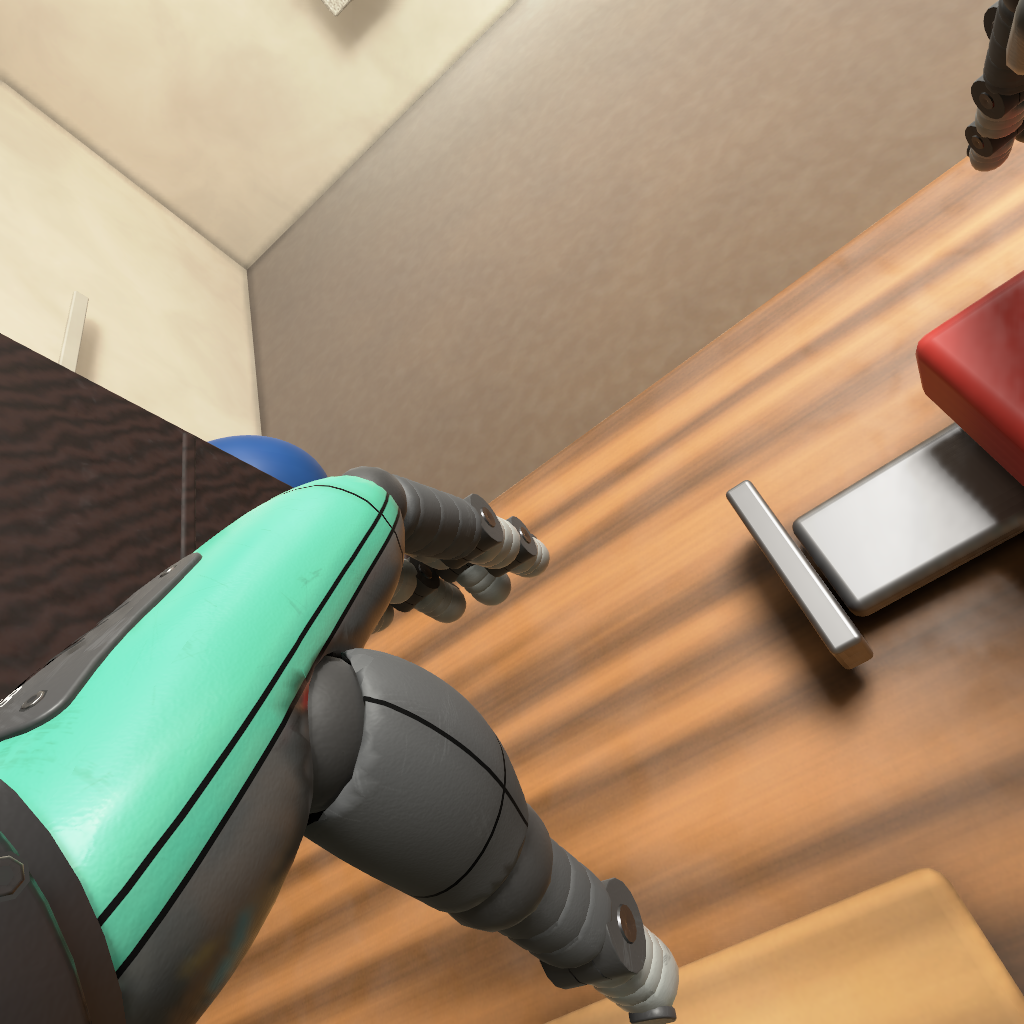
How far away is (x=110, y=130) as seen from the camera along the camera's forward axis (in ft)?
8.468

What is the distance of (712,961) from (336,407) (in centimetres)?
209.6

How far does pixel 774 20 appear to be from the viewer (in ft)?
5.742

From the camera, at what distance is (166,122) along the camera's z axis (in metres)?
2.615

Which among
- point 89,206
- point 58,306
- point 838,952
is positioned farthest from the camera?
point 89,206

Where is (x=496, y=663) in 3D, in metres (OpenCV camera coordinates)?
(-0.011, 0.104, 0.458)

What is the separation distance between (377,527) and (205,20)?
3.103 m

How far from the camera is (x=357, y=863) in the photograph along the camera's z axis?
0.099 meters

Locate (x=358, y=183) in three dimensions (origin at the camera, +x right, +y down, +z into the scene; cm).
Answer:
(-64.5, -138.0, 281.2)

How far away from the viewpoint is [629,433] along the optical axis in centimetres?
47.2

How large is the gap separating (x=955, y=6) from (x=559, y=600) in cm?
177.5

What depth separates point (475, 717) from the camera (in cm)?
10.8

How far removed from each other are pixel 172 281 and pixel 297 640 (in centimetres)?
288.5

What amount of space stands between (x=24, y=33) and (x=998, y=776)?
10.754 feet

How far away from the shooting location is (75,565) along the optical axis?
89.7 centimetres

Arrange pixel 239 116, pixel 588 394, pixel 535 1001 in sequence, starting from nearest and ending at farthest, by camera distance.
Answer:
1. pixel 535 1001
2. pixel 588 394
3. pixel 239 116

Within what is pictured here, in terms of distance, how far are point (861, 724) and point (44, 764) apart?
0.342 m

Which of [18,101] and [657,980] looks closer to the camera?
[657,980]

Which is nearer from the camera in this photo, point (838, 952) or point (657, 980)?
point (657, 980)

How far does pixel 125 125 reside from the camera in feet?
8.475

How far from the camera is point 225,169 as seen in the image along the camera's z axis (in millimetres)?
2796

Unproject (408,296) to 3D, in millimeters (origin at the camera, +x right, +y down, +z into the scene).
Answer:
(-345, -718, 2230)

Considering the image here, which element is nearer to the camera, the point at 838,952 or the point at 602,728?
the point at 838,952
